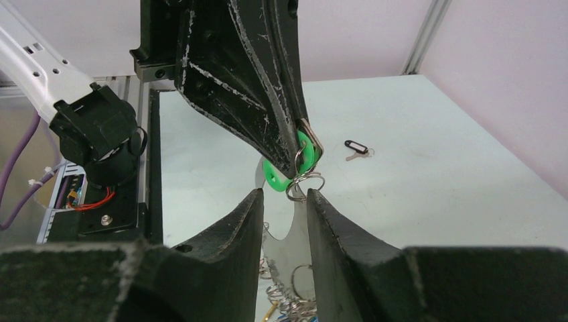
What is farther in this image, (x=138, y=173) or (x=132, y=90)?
(x=132, y=90)

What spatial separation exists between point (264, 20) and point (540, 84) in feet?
2.18

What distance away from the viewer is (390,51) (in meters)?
0.81

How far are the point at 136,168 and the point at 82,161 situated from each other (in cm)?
10.2

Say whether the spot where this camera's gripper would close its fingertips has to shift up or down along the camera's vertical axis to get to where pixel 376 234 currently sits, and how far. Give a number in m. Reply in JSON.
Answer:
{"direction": "down", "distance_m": 0.093}

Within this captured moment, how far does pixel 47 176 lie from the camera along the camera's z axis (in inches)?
17.23

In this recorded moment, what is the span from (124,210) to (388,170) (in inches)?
17.49

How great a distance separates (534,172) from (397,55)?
45.2cm

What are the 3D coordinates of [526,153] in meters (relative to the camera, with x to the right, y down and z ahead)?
(0.502, -0.017, 0.595)

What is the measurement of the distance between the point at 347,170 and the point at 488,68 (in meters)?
0.43

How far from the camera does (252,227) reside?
0.10m

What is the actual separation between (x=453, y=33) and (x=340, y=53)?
0.28 metres

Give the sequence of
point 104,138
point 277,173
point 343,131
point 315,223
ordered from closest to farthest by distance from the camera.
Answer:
point 315,223 < point 277,173 < point 104,138 < point 343,131

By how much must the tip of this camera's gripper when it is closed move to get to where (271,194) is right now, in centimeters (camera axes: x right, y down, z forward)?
(-2.3, 3.5, 31.9)

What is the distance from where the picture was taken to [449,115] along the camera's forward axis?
0.69m

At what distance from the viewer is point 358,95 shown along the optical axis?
70.3 cm

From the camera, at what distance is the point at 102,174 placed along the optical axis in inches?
15.76

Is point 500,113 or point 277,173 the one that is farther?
point 500,113

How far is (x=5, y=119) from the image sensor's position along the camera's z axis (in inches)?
20.65

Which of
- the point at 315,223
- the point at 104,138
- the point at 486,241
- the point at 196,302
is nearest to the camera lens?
the point at 196,302

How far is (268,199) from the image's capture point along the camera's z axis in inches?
18.10

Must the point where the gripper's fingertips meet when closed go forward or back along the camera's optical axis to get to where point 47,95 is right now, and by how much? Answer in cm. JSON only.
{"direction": "forward", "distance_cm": 17.1}

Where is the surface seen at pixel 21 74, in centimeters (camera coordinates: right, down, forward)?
(-29.5, -9.7, 31.8)

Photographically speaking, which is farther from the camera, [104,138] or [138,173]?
[138,173]

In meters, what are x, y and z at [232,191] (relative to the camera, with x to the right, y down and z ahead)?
(-0.087, 0.047, 0.464)

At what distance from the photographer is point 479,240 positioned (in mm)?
450

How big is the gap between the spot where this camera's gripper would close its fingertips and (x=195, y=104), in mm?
72
